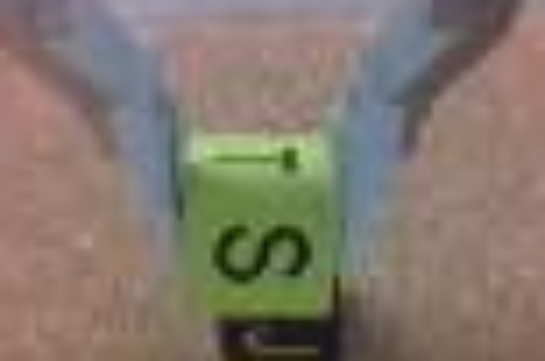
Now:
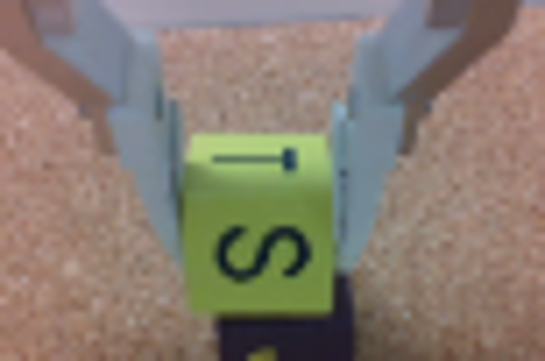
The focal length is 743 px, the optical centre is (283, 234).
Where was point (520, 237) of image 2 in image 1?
[498, 218]
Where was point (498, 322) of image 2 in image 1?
[476, 293]
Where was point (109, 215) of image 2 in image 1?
[119, 195]
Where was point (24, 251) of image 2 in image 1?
[41, 225]
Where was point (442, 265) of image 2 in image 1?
[426, 242]
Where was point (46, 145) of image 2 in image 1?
[60, 130]
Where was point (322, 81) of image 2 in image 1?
[318, 75]
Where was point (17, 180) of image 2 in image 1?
[34, 161]
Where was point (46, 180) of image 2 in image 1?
[60, 162]
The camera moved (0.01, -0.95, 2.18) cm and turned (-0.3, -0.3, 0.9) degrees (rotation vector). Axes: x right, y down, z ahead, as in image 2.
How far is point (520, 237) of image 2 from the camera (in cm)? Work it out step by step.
Match in image 1: (498, 218)
Lens distortion: small
Without the rotation = (498, 218) rotated by (0.3, 0.3, -0.9) degrees = (502, 211)
Shift in y = 211 - 237 = -26 px
Pixels from centre = 211 - 234 = -23 px
Depth = (focal length · move down - pixels from centre · move ahead) / shift = (743 · (-0.95) - (-23) · 2.18) / (-26) = (-705.85 - (-50.14)) / (-26) = -655.71 / (-26) = 25.2 cm
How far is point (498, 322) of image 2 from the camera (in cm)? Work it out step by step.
Match in image 1: (476, 293)
Lens distortion: small
Without the rotation = (476, 293) rotated by (0.3, 0.3, -0.9) degrees = (481, 286)
Shift in y = 286 - 322 = -36 px
Pixels from centre = 286 - 234 = 52 px
Depth = (focal length · move down - pixels from centre · move ahead) / shift = (743 · (-0.95) - 52 · 2.18) / (-36) = (-705.85 - 113.36) / (-36) = -819.21 / (-36) = 22.8 cm
